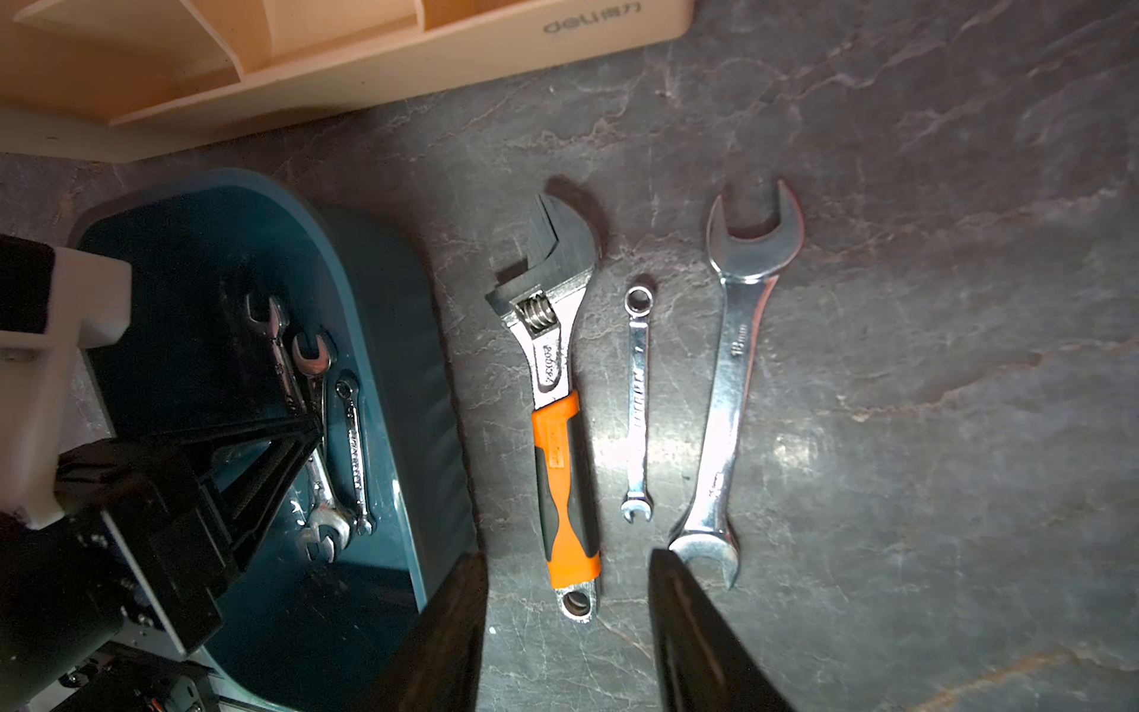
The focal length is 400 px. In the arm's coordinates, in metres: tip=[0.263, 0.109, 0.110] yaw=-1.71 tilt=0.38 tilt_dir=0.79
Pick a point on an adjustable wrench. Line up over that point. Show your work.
Adjustable wrench: at (535, 305)
Where the gripper would land: (631, 415)
Error right in the image ≈ -0.043 m
Error up in the image ≈ 0.048 m
Image right, in the arm's axes = (cos(yaw), sin(yaw)) = (cos(-1.71), sin(-1.71)) = (-0.139, -0.990)
Image up, in the arm's axes = (-sin(yaw), cos(yaw)) = (0.990, -0.139)
Move = error right × image right + error up × image up = -0.043 × (-0.139, -0.990) + 0.048 × (0.990, -0.139) = (0.053, 0.036) m
Target = tip + move = (0.263, 0.109) + (0.053, 0.036) = (0.316, 0.145) m
Distance to move = √(0.053² + 0.036²) = 0.064 m
Lined up to begin with (within 0.02 m)? 0.064 ≥ 0.02, so no
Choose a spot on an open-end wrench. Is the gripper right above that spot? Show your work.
Open-end wrench: at (346, 384)
Where the gripper would land: (631, 415)
Error right in the image ≈ -0.164 m
Error up in the image ≈ -0.001 m
Image right, in the arm's axes = (cos(yaw), sin(yaw)) = (cos(-1.71), sin(-1.71)) = (-0.139, -0.990)
Image up, in the arm's axes = (-sin(yaw), cos(yaw)) = (0.990, -0.139)
Move = error right × image right + error up × image up = -0.164 × (-0.139, -0.990) + (-0.001) × (0.990, -0.139) = (0.022, 0.162) m
Target = tip + move = (0.263, 0.109) + (0.022, 0.162) = (0.285, 0.271) m
Distance to move = √(0.022² + 0.162²) = 0.163 m
Lined up (within 0.02 m)? 0.163 ≥ 0.02, so no
